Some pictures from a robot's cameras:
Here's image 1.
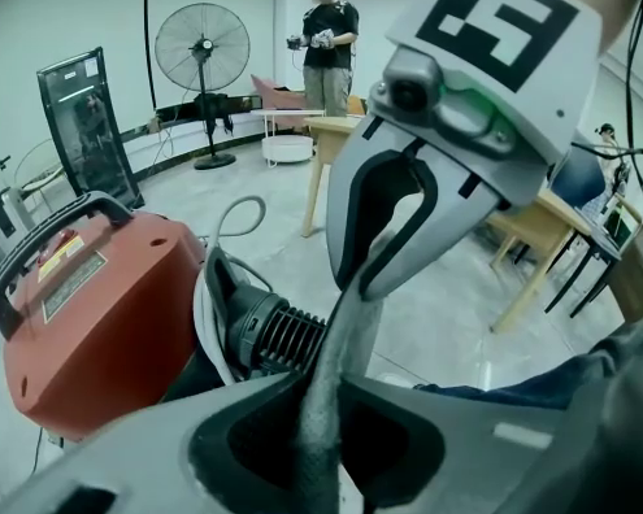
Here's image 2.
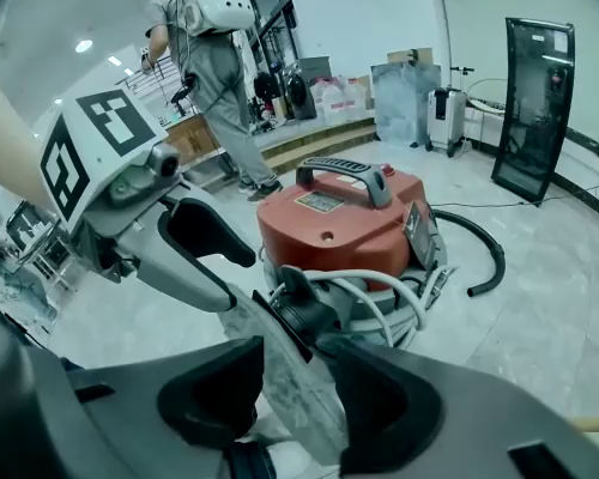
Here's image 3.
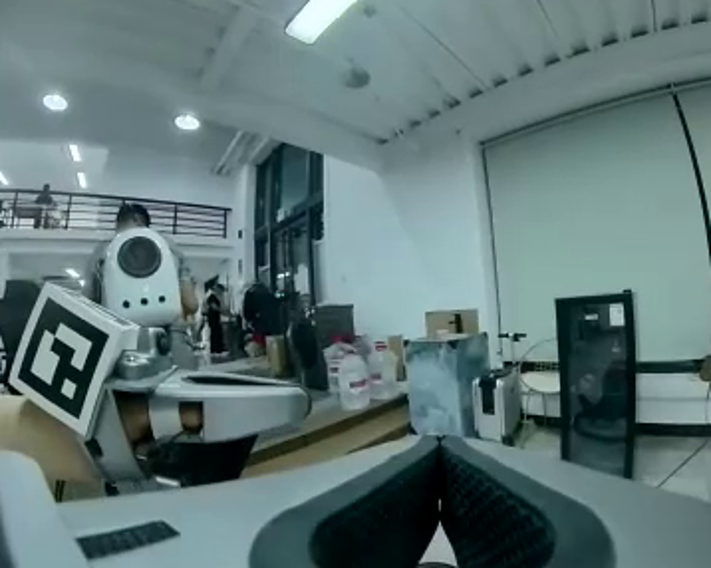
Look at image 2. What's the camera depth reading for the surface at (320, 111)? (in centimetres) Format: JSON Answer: {"result_cm": 224.3}
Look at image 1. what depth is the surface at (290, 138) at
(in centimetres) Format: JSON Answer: {"result_cm": 172.5}
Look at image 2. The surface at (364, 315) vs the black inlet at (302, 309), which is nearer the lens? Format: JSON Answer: {"result": "black inlet at (302, 309)"}
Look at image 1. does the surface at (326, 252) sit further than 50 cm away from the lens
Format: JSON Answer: {"result": true}
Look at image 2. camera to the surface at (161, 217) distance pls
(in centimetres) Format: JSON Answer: {"result_cm": 11.9}
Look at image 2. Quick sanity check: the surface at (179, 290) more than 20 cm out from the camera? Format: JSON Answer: {"result": false}
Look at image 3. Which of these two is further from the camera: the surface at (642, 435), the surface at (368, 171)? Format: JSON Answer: {"result": "surface at (368, 171)"}
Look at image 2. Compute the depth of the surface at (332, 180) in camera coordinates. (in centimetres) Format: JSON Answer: {"result_cm": 28.3}
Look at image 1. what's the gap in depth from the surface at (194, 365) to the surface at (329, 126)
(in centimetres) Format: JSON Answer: {"result_cm": 42.0}
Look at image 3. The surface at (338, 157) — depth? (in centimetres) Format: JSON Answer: {"result_cm": 308.8}
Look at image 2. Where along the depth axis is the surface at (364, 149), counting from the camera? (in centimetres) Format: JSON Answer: {"result_cm": 171.7}
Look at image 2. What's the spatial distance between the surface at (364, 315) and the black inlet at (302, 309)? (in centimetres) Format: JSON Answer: {"result_cm": 8.9}
